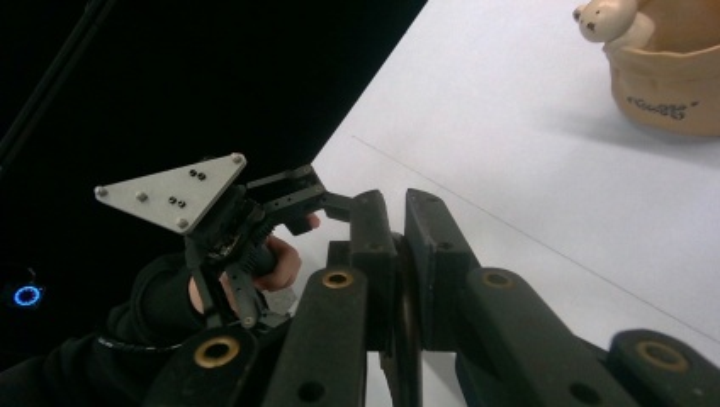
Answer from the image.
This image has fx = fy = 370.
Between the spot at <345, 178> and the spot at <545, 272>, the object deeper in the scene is the spot at <345, 178>.
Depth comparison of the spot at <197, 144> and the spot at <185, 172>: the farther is the spot at <197, 144>.
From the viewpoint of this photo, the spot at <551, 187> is 11.1 inches away.
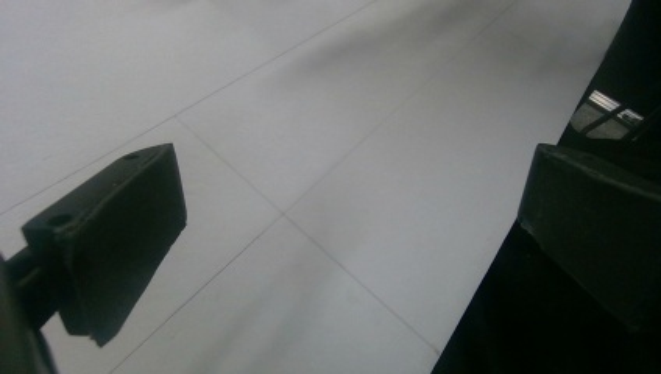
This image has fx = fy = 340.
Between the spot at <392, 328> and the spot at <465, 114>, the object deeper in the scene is the spot at <465, 114>.
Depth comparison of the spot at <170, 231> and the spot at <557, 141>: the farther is the spot at <557, 141>.
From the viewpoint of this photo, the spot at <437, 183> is 8.8 inches away.
